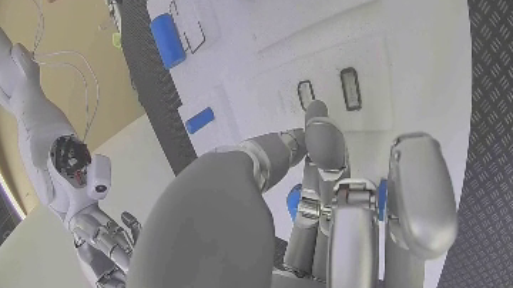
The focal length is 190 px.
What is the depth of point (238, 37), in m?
0.168
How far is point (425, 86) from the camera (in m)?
0.092
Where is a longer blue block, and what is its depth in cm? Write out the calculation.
Location: (166, 34)
Endpoints: (159, 15), (176, 64)
Size in pixels = √((176 - 159)² + (64 - 15)²) = 52 px
True size ≈ 6.2 cm
Depth = focal length · true size / size in pixels = 190 · 6.2 / 52 = 22.7 cm
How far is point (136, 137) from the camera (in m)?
1.175
